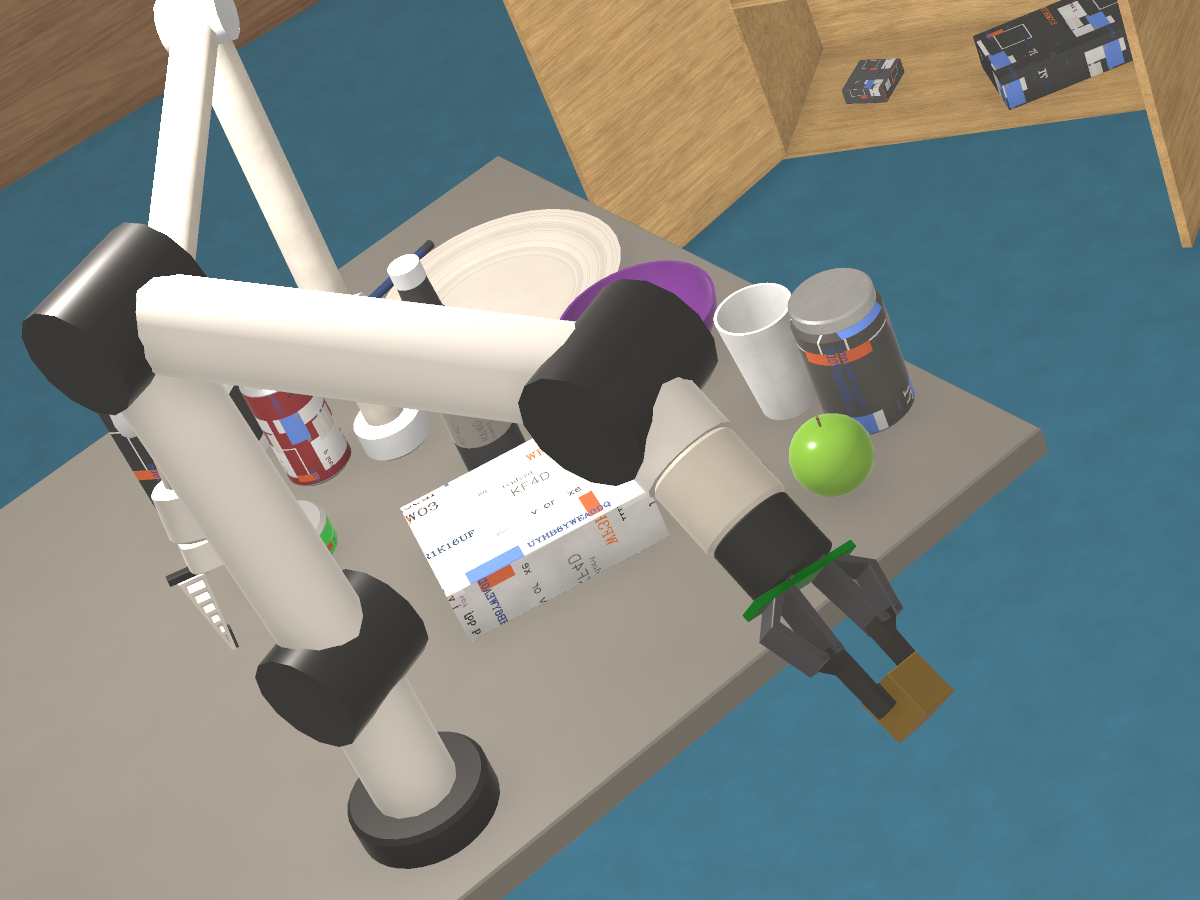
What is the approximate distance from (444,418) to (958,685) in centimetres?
97.1

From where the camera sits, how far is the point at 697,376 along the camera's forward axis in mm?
1675

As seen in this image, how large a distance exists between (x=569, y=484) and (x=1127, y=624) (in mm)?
1056

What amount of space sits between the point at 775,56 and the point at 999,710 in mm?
1397

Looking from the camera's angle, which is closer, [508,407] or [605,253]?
[508,407]

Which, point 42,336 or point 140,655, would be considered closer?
point 42,336

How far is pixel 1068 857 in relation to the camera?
9.312ft

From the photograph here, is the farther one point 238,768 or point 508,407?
point 238,768

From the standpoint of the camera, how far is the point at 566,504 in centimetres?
223.8

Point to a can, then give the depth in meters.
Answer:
(300,434), 2.445 meters

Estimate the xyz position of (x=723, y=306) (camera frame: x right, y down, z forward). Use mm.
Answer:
(109, -126, 2290)

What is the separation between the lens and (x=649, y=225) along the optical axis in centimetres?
393.7

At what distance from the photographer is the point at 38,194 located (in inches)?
192.39

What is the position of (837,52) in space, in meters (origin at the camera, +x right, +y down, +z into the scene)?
(0.388, -0.650, 4.258)

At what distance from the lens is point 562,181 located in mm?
4270

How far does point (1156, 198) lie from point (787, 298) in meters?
1.552

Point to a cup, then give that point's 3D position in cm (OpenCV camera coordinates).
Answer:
[766, 349], at (14.4, -8.7, 225.5)

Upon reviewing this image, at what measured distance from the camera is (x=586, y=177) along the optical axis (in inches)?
150.67

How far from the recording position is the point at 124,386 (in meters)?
1.761
